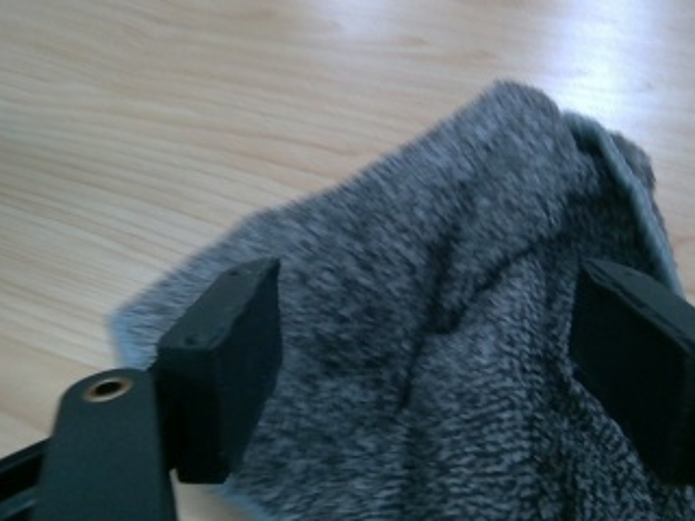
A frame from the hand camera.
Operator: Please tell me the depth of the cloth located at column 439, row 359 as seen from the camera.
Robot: Looks like 5.0 inches.
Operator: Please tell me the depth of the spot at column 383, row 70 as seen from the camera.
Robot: Looks like 9.4 inches.
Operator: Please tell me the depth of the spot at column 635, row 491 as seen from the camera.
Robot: Looks like 3.9 inches.
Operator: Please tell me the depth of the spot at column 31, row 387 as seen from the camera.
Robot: Looks like 6.1 inches.
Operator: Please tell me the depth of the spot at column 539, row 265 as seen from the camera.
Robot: Looks like 5.8 inches.
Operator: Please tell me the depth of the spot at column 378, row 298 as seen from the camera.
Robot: Looks like 5.8 inches.
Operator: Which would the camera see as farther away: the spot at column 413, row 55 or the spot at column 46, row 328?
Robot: The spot at column 413, row 55 is deeper.
